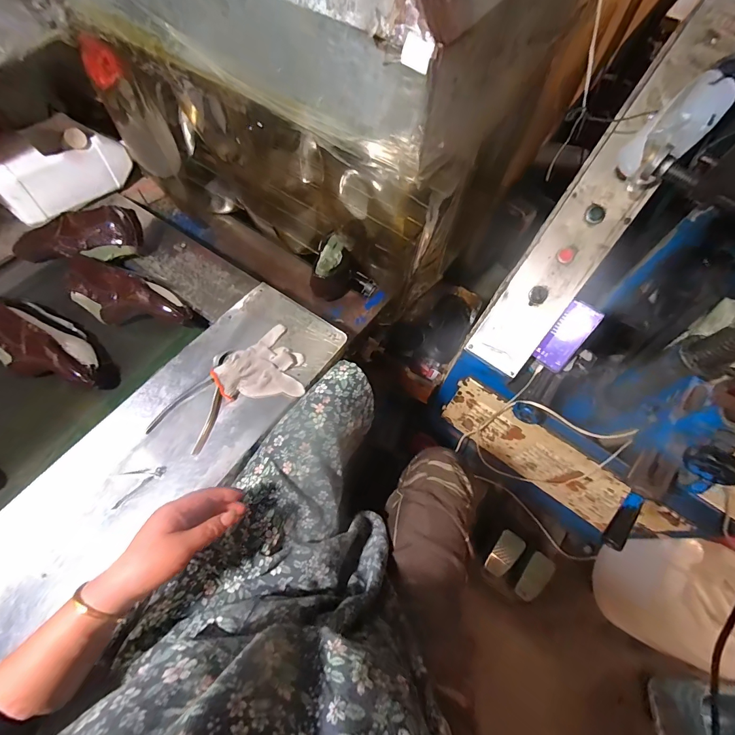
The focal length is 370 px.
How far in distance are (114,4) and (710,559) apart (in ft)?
5.806

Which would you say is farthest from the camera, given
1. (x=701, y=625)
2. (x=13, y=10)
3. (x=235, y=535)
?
(x=701, y=625)

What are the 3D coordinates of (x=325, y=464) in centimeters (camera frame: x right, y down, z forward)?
(-6.3, 14.8, 56.1)

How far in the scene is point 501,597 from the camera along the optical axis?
1.150 m

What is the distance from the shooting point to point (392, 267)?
76.3cm

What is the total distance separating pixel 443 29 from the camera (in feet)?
1.190

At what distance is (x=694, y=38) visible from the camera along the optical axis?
63.5 centimetres

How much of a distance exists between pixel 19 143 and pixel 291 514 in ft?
3.322

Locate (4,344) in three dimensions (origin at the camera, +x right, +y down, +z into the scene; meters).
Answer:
(-0.624, -0.040, 0.632)

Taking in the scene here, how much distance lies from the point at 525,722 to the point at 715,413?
1092mm

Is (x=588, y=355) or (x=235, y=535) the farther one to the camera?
(x=588, y=355)

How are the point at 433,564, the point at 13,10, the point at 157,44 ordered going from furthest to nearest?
the point at 13,10 → the point at 157,44 → the point at 433,564

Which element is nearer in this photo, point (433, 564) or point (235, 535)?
point (235, 535)

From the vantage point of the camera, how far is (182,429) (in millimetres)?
599

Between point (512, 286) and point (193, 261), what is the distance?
68.3 cm

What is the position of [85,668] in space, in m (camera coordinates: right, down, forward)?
(-0.253, 0.270, 0.329)

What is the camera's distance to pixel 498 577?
3.828 ft

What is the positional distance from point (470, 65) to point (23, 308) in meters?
0.851

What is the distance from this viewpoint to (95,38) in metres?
0.657

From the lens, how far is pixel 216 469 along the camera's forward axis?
0.572 m

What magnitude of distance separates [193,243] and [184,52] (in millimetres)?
330

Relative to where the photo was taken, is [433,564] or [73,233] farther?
[73,233]

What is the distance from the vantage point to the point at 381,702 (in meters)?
0.255
